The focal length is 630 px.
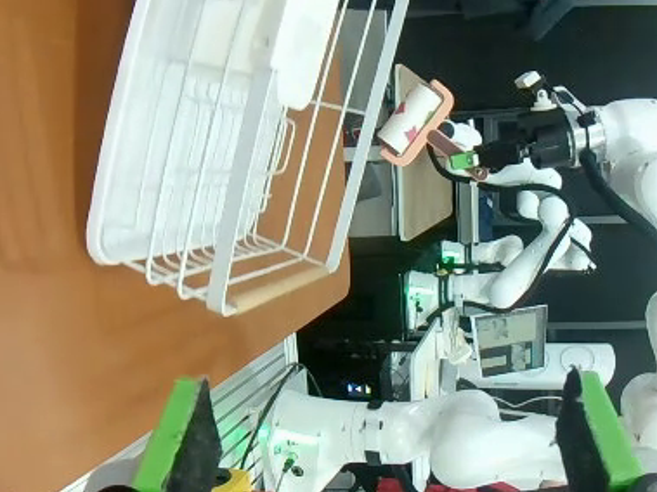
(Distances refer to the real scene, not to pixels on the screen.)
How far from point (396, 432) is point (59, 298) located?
0.623 meters

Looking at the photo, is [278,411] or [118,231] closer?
[118,231]

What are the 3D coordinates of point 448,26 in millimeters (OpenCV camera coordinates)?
(617, -1150, 3117)

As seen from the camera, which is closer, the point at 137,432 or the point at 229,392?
the point at 137,432

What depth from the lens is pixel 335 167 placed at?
1.169 m

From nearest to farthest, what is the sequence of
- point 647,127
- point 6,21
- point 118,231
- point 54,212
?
point 6,21, point 54,212, point 118,231, point 647,127

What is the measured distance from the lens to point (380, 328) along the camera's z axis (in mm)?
1942

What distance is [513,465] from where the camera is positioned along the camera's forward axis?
864 millimetres

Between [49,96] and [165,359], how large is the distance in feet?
0.936

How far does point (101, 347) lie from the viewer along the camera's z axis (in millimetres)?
521

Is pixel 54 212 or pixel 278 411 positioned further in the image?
pixel 278 411

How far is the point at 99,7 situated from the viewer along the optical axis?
20.16 inches

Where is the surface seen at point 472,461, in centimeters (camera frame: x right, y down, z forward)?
(20.6, 31.8, 86.8)

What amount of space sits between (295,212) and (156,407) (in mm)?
454

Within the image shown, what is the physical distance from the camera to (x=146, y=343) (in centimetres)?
58.6

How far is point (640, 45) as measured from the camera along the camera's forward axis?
286.8 centimetres

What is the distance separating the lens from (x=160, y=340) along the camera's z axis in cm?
60.9

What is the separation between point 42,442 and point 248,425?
0.554 metres

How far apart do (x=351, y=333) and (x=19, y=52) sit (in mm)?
1674

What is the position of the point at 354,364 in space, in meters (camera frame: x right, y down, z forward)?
(0.092, 0.438, 2.288)

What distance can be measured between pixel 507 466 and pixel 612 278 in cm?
258.2

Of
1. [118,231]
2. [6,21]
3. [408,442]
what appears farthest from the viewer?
[408,442]

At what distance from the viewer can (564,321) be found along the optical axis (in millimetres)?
3237
